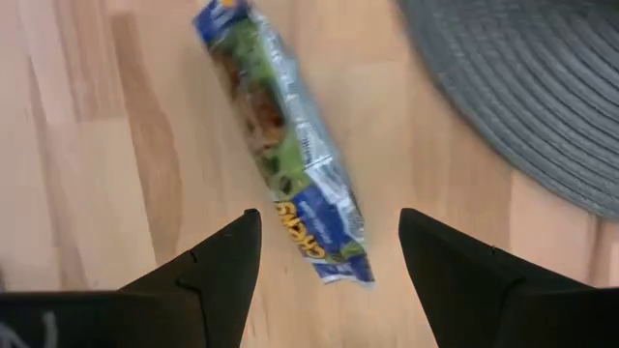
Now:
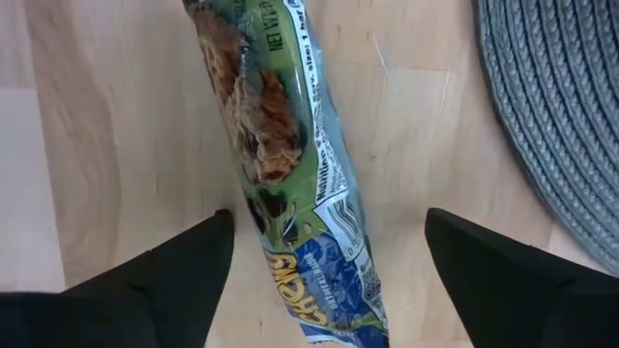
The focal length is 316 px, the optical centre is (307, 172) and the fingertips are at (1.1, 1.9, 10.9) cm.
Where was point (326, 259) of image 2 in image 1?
[316, 205]
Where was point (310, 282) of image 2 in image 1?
[308, 224]
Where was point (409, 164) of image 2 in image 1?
[378, 134]
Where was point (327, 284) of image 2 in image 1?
[320, 225]
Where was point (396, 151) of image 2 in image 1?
[365, 126]
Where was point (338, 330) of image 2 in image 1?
[337, 262]
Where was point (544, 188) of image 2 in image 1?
[493, 139]
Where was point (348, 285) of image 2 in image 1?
[337, 222]
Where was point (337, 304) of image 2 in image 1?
[330, 239]
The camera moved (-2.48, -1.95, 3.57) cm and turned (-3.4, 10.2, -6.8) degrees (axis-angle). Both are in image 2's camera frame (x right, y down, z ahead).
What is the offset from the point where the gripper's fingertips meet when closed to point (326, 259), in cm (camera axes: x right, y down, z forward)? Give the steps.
In image 1: (316, 205)
Lens distortion: small
With the camera's turn undone = (316, 205) rotated by (3.4, -10.2, 6.8) degrees = (257, 184)
Shift in y = 184 − 259 = -75 px
Pixels from centre = 184 − 172 = 12 px
Depth = (focal length × move down − pixels from centre × move ahead) ÷ shift = (316 × (-1.95) − 12 × 3.57) ÷ (-75) = (-616.2 − 42.84) ÷ (-75) = -659.04 ÷ (-75) = 8.8 cm
Right of the camera = (x − centre x) × depth ÷ focal length = (326 − 307) × 8.8 ÷ 316 = 0.5 cm
Down from the camera = (y − centre y) × depth ÷ focal length = (259 − 172) × 8.8 ÷ 316 = 2.4 cm
From the fingertips = (right, down, depth) − fingertips = (0.5, 2.4, 8.8) − (1.1, 1.9, 10.9) = (-0.6, 0.5, -2.1) cm
Between the fingers? yes
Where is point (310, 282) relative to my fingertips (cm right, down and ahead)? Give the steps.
In image 1: (308, 224)
Lens distortion: small
With the camera's turn undone = (308, 224) rotated by (3.4, -10.2, 6.8) degrees = (246, 202)
Shift in y = 202 − 282 = -80 px
Pixels from centre = 202 − 172 = 30 px
Depth = (focal length × move down − pixels from centre × move ahead) ÷ shift = (316 × (-1.95) − 30 × 3.57) ÷ (-80) = (-616.2 − 107.1) ÷ (-80) = -723.3 ÷ (-80) = 9.0 cm
Right of the camera = (x − centre x) × depth ÷ focal length = (310 − 307) × 9.0 ÷ 316 = 0.1 cm
Down from the camera = (y − centre y) × depth ÷ focal length = (282 − 172) × 9.0 ÷ 316 = 3.1 cm
From the fingertips = (right, down, depth) − fingertips = (0.1, 3.1, 9.0) − (1.1, 1.9, 10.9) = (-1.0, 1.2, -1.9) cm
Between the fingers? yes
